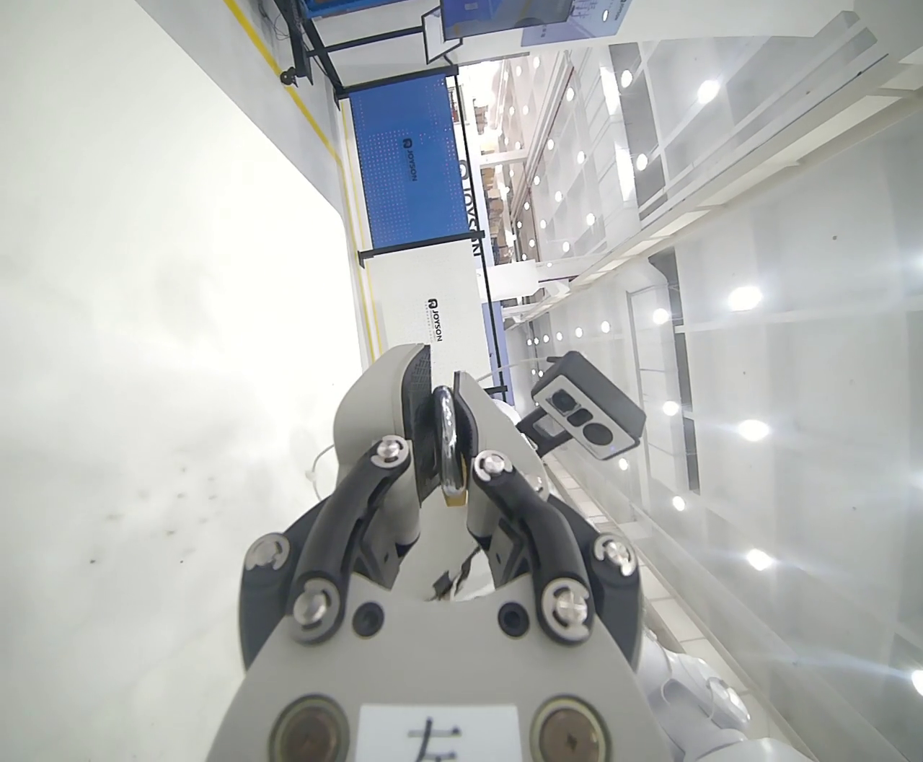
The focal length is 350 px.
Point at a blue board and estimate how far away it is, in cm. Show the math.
Position in the image: (405, 133)
Edges: (397, 83), (421, 240)
Apparent size = √((421 - 397)² + (240 - 83)²) = 159 px
Real size ≈ 128.9 cm
Distance = focal length · real size / apparent size = 350 · 128.9 / 159 = 283.7 cm
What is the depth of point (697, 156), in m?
4.406
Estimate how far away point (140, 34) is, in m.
0.211
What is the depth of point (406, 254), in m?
2.993
